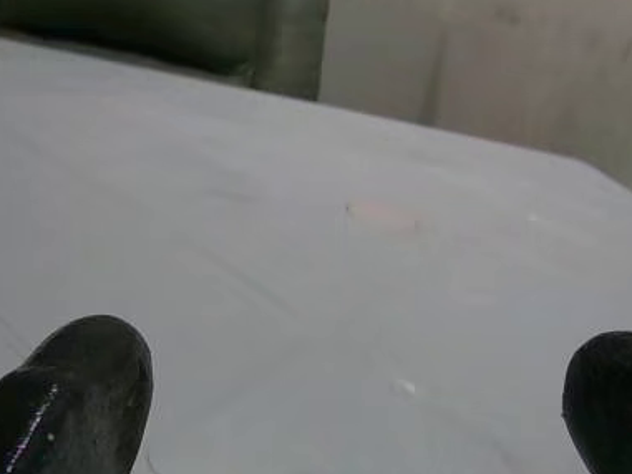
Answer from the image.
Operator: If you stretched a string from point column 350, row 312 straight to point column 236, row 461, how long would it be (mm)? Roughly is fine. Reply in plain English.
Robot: Measured in 3D, the distance from point column 350, row 312 to point column 236, row 461 is 126mm.
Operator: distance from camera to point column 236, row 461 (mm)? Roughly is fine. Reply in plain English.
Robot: The depth of point column 236, row 461 is 194mm.
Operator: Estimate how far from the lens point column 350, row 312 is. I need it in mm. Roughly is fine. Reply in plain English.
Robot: Relative to the camera, point column 350, row 312 sits at a depth of 310mm.
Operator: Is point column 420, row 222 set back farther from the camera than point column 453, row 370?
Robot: Yes.
